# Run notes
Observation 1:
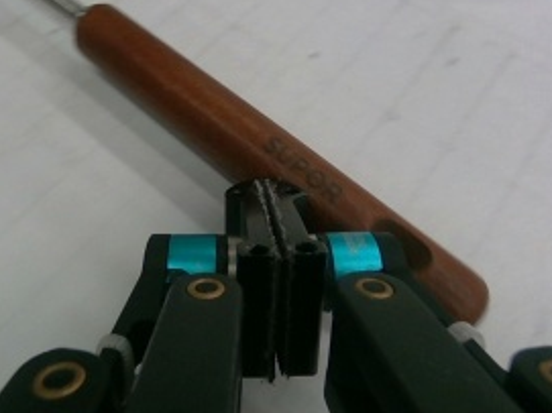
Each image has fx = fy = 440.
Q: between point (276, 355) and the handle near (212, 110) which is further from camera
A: the handle near (212, 110)
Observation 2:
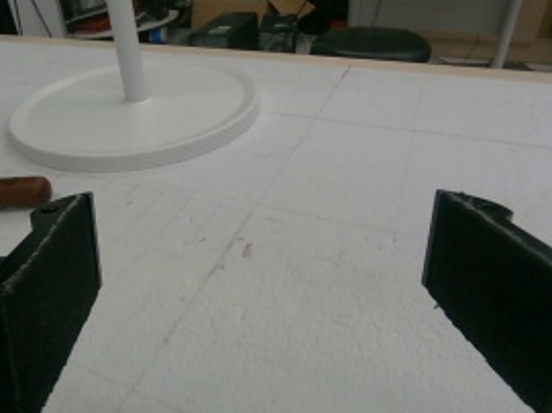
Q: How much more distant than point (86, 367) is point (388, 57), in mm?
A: around 992 millimetres
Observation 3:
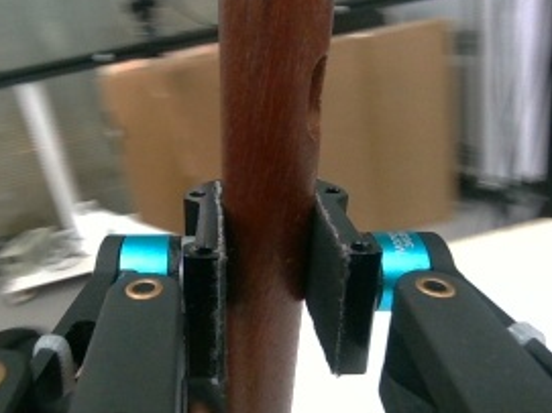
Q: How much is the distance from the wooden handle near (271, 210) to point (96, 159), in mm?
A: around 2829 millimetres
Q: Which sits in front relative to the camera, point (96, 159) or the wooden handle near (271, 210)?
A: the wooden handle near (271, 210)
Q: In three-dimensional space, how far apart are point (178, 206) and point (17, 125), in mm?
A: around 1449 millimetres
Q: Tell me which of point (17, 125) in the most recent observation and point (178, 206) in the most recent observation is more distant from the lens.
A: point (17, 125) in the most recent observation
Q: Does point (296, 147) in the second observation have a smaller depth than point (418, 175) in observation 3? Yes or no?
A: yes
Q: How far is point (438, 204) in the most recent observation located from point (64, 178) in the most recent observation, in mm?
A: around 1889 millimetres
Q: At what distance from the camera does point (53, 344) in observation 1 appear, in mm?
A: around 97 millimetres
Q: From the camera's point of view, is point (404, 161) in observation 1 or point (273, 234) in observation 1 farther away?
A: point (404, 161) in observation 1
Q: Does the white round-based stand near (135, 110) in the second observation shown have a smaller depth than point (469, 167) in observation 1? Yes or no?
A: no
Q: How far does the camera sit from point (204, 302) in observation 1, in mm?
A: around 65 millimetres
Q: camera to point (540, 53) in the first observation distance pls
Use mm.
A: around 159 millimetres
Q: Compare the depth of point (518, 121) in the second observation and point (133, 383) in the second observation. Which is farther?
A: point (518, 121) in the second observation
